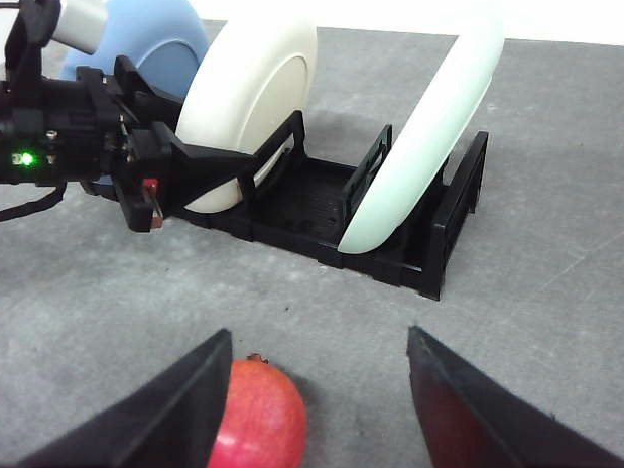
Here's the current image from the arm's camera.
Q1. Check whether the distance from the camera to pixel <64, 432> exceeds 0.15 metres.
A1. Yes.

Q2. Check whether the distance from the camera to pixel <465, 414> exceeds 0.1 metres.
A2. No.

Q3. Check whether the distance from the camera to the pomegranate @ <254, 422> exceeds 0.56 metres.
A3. No.

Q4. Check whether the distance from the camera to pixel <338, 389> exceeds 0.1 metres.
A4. Yes.

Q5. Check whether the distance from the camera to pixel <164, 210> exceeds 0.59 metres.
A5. No.

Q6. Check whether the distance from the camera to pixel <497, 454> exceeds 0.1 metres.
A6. No.

